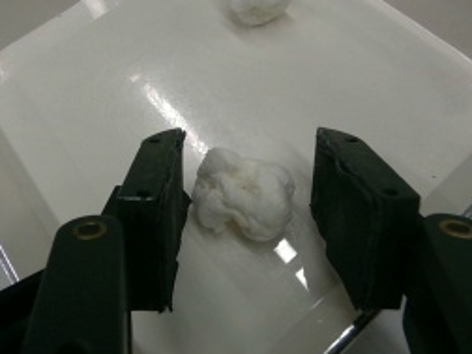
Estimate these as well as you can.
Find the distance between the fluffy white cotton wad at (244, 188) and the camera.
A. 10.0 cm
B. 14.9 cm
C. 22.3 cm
A. 10.0 cm
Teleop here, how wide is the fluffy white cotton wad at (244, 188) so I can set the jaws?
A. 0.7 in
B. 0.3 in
A. 0.7 in
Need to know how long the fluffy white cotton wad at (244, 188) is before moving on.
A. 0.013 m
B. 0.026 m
B. 0.026 m
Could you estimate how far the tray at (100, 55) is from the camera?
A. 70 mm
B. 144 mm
B. 144 mm
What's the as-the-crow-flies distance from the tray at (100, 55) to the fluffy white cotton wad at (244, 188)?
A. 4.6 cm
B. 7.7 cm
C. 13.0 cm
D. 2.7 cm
B. 7.7 cm
